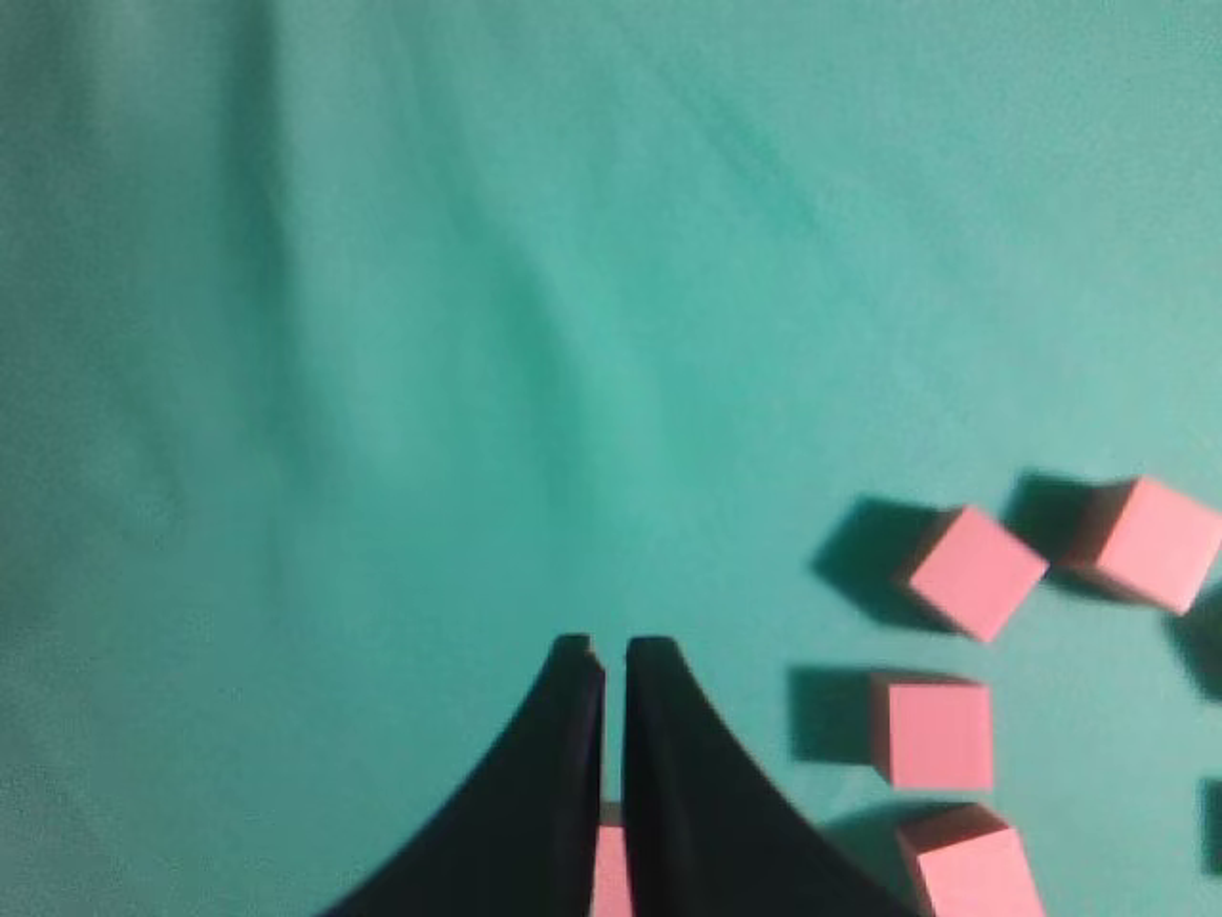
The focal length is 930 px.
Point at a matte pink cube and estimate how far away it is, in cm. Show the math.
Position in the image: (974, 572)
Edge pixels: (939, 613), (1004, 529)
Size in pixels = √((1004 − 939)² + (613 − 529)²) = 106 px
Physical size ≈ 3.1 cm
Distance = focal length × physical size ÷ size in pixels = 930 × 3.1 ÷ 106 = 27.2 cm
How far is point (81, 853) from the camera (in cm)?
30.7
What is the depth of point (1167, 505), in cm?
27.5
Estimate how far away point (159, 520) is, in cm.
31.6
